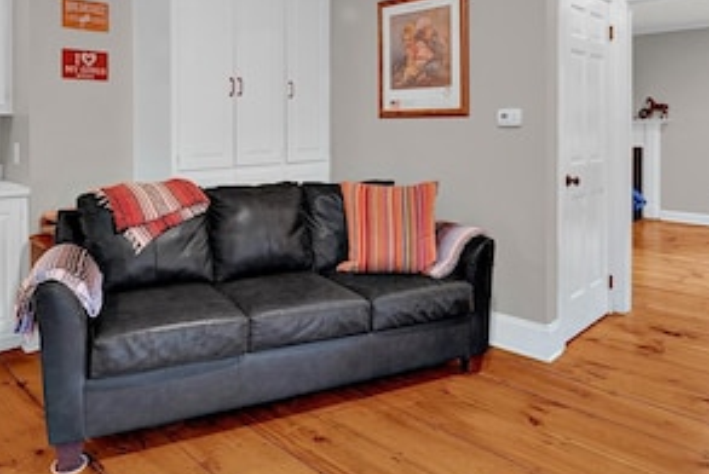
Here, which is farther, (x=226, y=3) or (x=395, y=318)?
(x=226, y=3)

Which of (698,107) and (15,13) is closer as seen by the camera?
(15,13)

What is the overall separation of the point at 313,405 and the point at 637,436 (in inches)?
52.9

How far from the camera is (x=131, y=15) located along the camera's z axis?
3.40 m

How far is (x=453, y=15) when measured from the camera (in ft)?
11.0

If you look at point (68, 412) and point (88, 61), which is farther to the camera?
point (88, 61)

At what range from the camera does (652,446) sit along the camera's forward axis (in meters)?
2.52

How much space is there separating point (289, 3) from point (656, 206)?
6096 mm

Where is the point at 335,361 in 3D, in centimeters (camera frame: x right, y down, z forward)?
(-10, 52, 273)

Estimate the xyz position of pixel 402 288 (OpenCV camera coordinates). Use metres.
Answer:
(0.22, 0.22, 2.90)

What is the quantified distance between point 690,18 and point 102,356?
277 inches

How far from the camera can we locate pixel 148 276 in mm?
2792

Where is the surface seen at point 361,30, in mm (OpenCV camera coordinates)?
(38, -1462, 3857)

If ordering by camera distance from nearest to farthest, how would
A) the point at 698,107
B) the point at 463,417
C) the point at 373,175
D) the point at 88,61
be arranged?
1. the point at 463,417
2. the point at 88,61
3. the point at 373,175
4. the point at 698,107

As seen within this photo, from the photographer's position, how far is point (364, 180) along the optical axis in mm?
4094

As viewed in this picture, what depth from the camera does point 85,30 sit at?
10.5 ft

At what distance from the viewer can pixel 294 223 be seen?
3.21 meters

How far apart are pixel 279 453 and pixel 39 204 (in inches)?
77.4

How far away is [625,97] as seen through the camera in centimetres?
395

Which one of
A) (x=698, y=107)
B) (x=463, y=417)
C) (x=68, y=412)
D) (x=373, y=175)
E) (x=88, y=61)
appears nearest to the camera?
(x=68, y=412)

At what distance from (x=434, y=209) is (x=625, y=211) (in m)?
1.48

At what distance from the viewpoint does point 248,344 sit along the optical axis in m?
2.50

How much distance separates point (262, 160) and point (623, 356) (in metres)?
2.40
